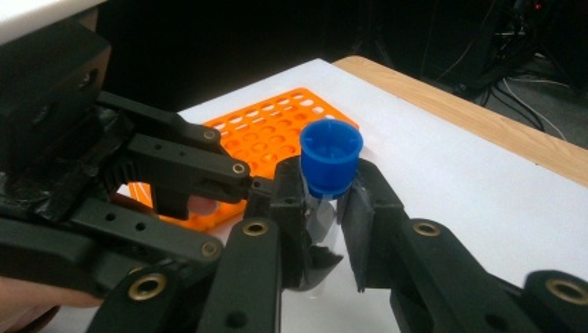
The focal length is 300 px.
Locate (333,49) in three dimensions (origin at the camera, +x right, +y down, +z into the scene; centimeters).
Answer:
(20.2, -58.7, 151.3)

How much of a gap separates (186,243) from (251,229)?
0.042 metres

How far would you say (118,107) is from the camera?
13.5 centimetres

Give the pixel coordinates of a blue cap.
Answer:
(332,158)

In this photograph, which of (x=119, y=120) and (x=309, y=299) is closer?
(x=119, y=120)

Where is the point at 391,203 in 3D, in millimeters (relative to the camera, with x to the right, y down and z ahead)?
(24, 9, 74)

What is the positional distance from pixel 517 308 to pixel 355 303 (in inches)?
8.47

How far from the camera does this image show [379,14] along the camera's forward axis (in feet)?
4.753

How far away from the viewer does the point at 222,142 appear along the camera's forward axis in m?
0.338

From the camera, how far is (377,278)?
81 mm

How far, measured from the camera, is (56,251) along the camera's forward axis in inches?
3.55

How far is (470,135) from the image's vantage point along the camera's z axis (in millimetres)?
382

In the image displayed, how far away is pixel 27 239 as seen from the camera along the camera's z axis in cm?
9.0

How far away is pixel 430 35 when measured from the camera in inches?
54.02

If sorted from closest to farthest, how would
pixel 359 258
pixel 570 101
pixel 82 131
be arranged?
pixel 359 258 < pixel 82 131 < pixel 570 101

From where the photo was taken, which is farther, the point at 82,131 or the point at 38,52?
the point at 82,131

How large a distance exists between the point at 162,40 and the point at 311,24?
0.709 meters

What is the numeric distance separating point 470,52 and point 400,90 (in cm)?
111.5
